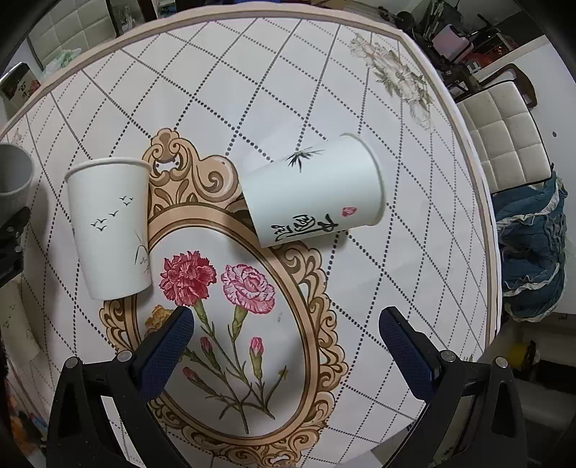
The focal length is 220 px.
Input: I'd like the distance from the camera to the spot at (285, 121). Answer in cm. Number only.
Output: 18.5
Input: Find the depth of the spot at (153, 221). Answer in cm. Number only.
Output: 15.8
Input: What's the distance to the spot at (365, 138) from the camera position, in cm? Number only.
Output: 20.5
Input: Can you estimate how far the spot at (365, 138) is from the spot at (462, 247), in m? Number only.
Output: 0.202
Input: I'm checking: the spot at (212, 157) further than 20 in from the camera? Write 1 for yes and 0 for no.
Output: 0
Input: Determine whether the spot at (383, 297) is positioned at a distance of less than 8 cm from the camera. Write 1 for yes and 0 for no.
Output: 0
